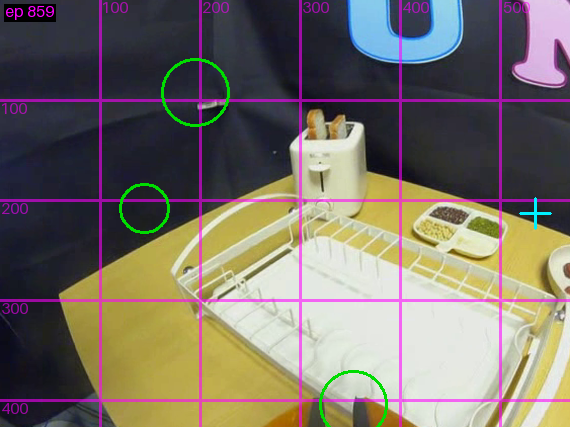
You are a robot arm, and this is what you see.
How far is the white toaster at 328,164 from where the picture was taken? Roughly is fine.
55 centimeters

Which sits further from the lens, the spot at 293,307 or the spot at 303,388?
the spot at 293,307

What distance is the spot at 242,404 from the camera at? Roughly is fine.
29 centimeters

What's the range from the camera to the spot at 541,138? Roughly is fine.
53 centimeters

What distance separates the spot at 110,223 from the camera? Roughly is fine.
88 centimeters

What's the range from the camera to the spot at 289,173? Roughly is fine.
107 centimeters

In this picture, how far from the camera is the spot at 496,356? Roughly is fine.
27 centimeters

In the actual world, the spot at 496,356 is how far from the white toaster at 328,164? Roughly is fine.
41 centimeters

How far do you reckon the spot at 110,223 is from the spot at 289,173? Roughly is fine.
58 centimeters

